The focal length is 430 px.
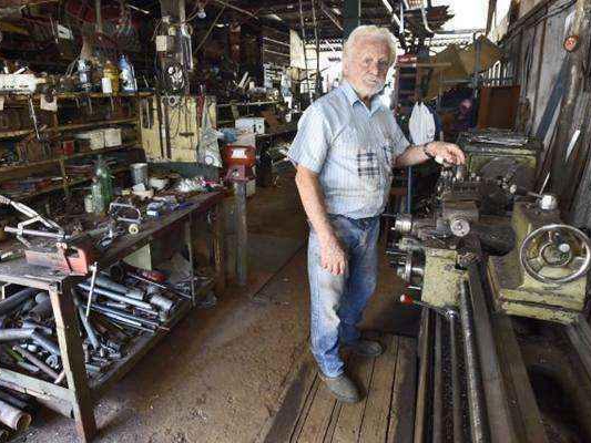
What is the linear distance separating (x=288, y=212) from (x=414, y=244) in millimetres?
3419

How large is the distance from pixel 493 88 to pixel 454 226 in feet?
11.7

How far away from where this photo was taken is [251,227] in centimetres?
439

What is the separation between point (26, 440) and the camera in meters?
1.69

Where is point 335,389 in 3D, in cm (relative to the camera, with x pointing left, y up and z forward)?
(-18, -76, 195)

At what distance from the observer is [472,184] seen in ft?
6.70

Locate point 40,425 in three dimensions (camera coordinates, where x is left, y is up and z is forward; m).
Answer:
(1.09, -0.88, 1.77)

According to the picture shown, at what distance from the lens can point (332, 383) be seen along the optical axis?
1.97m

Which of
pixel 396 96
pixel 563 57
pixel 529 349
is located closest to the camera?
pixel 529 349

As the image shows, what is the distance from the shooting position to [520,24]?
5160 mm

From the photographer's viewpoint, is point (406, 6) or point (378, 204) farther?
point (406, 6)

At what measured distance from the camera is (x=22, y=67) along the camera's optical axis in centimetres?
238

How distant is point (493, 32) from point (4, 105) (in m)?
8.42

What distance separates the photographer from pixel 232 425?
5.93 feet

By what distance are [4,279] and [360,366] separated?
1632 millimetres

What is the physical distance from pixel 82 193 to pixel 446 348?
7.59ft

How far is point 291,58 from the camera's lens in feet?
27.2

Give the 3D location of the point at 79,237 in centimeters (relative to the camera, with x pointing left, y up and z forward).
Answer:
(87, -6, 166)

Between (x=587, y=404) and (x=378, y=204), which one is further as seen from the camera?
(x=378, y=204)

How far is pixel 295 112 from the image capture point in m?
7.12

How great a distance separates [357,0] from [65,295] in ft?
13.4

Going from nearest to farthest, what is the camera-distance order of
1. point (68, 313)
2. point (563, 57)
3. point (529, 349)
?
point (529, 349) → point (68, 313) → point (563, 57)

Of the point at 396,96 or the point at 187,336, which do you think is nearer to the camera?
the point at 187,336
